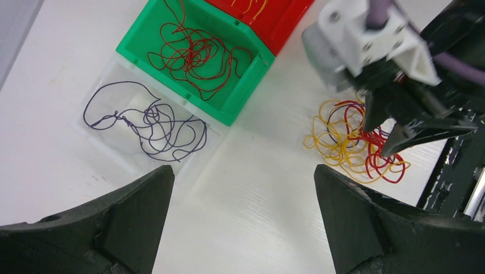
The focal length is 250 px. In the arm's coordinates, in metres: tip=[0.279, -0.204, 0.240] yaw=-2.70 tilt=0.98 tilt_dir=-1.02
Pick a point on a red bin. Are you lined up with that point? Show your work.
Red bin: at (271, 16)
Where the gripper would land if it went straight down: (268, 163)
Gap right in the image ≈ 0.010 m
Gap up in the image ≈ 0.224 m
Image right, in the arm's axes = (cos(yaw), sin(yaw)) = (cos(-2.70), sin(-2.70)) = (-0.904, -0.427)
Image up, in the arm's axes = (-sin(yaw), cos(yaw)) = (0.427, -0.904)
Move = gap right × image right + gap up × image up = 0.010 × (-0.904, -0.427) + 0.224 × (0.427, -0.904) = (0.087, -0.207) m
New position = tip + move = (0.279, -0.204) + (0.087, -0.207) = (0.366, -0.411) m
Distance to move = √(0.087² + (-0.207)²) = 0.225 m
Lined up (within 0.02 m)? 0.225 ≥ 0.02, so no
